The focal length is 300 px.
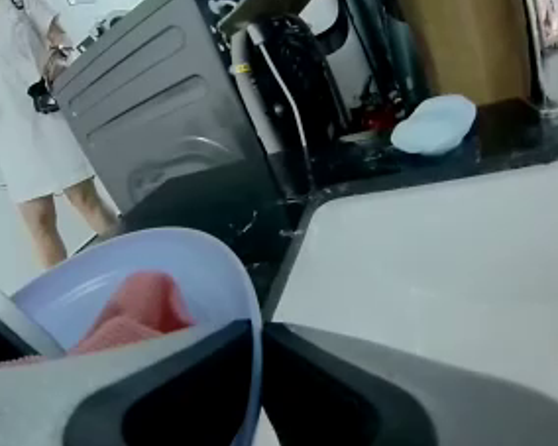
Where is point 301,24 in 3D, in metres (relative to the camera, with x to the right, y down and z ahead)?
(0.071, -0.558, 0.733)

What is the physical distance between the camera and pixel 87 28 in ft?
5.699

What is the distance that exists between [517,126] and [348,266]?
0.181 metres

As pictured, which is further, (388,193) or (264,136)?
(264,136)

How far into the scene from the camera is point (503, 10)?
7.55 inches

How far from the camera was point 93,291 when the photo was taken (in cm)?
18.0

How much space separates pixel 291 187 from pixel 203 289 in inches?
5.54

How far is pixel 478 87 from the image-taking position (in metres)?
0.266

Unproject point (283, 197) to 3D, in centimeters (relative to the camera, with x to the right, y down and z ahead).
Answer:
(0.4, -2.2, 25.6)

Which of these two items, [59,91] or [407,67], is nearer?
[59,91]

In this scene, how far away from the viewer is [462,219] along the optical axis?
0.177 m

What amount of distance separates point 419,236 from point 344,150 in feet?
0.448

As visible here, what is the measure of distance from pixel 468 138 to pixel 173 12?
18.18 inches

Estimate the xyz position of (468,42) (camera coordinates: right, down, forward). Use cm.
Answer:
(19.0, -17.1, 23.5)

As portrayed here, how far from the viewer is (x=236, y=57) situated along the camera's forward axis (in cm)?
43.1

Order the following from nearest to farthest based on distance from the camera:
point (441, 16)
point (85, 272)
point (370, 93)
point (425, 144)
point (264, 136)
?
1. point (85, 272)
2. point (425, 144)
3. point (441, 16)
4. point (264, 136)
5. point (370, 93)

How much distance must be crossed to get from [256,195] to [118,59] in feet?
1.486

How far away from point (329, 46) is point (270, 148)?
0.833 meters

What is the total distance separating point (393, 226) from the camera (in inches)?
7.80

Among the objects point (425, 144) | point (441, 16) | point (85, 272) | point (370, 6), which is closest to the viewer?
point (85, 272)

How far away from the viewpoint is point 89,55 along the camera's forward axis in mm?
494

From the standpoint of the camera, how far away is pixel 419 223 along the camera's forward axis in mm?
191

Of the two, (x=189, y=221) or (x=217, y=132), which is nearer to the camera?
(x=189, y=221)
